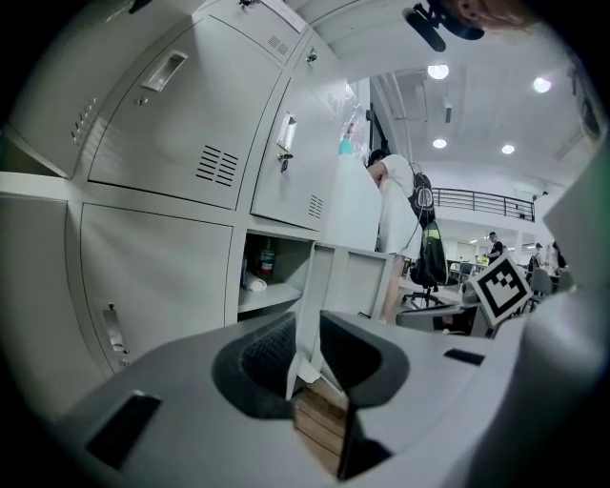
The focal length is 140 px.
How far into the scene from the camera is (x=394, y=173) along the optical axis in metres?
0.881

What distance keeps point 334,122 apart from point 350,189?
0.897 ft

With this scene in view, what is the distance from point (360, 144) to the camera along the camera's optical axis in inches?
26.82

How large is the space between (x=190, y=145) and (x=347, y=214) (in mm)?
482

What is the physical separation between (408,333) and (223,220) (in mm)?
293

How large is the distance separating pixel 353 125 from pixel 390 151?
5.933 meters

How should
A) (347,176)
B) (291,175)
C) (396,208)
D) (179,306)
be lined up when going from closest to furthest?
(179,306), (291,175), (347,176), (396,208)

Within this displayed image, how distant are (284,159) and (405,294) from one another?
2709 millimetres

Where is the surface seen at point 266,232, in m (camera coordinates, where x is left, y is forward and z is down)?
(0.093, 0.323, -0.026)

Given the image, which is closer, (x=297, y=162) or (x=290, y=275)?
(x=297, y=162)

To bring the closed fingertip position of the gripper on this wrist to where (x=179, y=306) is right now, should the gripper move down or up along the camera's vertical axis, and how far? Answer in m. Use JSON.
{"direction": "down", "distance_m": 0.060}

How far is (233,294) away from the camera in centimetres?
27.7

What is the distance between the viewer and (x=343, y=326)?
0.270 feet

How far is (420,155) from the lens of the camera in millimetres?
4479

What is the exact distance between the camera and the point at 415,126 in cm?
330.9

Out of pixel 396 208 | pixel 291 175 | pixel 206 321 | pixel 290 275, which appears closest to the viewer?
pixel 206 321

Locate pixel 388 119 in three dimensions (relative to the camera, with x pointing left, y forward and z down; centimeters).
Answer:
(-250.0, 323.0, -379.7)

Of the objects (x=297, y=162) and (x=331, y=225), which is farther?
(x=331, y=225)

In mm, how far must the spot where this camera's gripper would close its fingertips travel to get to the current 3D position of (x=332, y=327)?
22

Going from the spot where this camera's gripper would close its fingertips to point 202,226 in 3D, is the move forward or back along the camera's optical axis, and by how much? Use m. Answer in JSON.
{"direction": "forward", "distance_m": 0.107}

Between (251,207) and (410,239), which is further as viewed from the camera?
(410,239)

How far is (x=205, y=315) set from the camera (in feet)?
0.765

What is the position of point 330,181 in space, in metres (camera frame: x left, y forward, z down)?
(-0.083, 0.480, -0.218)

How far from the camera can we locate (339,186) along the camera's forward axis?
0.514 meters

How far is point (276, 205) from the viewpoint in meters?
0.318

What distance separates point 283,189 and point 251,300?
0.326 m

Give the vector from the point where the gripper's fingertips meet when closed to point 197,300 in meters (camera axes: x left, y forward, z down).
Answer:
(0.211, 0.111, 0.054)
